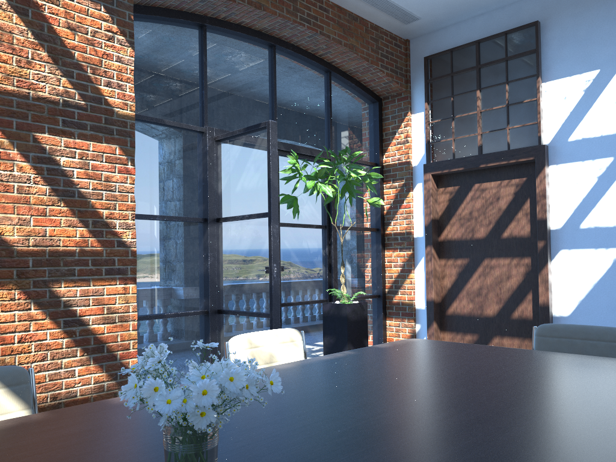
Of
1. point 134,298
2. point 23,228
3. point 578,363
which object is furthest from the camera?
point 134,298

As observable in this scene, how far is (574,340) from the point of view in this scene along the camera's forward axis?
2894 millimetres

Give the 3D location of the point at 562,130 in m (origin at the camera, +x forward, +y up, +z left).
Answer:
(5.29, 1.21, -2.53)

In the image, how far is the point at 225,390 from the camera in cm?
107

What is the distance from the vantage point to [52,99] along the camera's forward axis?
3459mm

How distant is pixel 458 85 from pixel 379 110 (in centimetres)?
106

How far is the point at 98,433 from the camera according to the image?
4.96ft

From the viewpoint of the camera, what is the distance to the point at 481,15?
5892 millimetres

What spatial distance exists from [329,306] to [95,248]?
244cm

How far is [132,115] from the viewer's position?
386cm

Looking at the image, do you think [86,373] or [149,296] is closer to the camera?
[86,373]

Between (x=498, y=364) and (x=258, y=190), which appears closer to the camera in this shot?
(x=498, y=364)

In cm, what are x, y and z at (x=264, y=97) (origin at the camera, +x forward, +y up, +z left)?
(544, 158, 44)

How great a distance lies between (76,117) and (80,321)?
1.36 meters

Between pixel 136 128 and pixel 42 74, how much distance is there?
1.03 m

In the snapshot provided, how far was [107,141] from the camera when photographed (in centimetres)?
372

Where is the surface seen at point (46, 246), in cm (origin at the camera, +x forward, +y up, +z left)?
(341, 3, 167)

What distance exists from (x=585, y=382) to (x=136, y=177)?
359cm

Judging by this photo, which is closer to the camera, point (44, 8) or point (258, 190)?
point (44, 8)

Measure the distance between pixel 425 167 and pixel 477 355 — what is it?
3970 mm

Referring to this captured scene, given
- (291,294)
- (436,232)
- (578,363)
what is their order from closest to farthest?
1. (578,363)
2. (291,294)
3. (436,232)

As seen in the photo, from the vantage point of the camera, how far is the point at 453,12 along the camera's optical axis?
229 inches

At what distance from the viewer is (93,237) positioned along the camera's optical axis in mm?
3632
